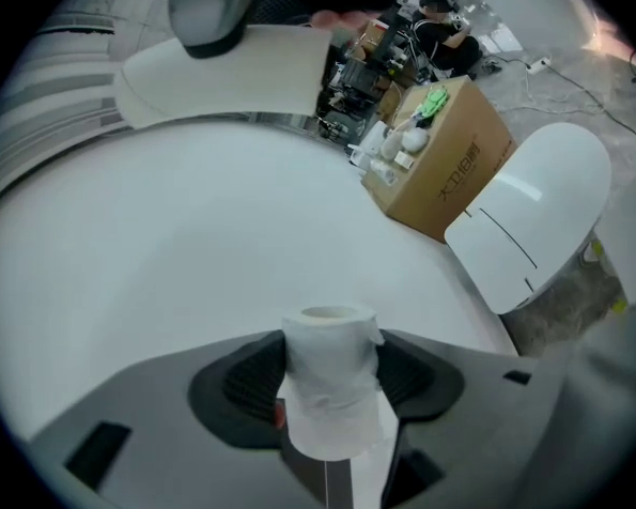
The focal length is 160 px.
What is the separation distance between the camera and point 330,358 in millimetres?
70

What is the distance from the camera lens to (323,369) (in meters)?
0.070

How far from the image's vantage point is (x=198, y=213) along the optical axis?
202 millimetres

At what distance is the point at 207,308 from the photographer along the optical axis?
12.8 centimetres

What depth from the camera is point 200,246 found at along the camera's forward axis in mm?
169

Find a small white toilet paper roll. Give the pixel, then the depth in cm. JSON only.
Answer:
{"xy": [328, 345], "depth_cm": 7.1}

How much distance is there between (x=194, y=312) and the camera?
4.73 inches

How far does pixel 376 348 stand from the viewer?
7.7 centimetres

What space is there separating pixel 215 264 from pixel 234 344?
12.7 cm

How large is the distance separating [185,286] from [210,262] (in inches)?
1.46

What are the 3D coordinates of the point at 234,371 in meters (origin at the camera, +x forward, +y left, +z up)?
(0.047, 0.030, -0.042)

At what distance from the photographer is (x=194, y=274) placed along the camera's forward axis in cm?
14.4

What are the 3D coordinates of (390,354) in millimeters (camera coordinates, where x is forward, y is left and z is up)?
(66, -34, -48)
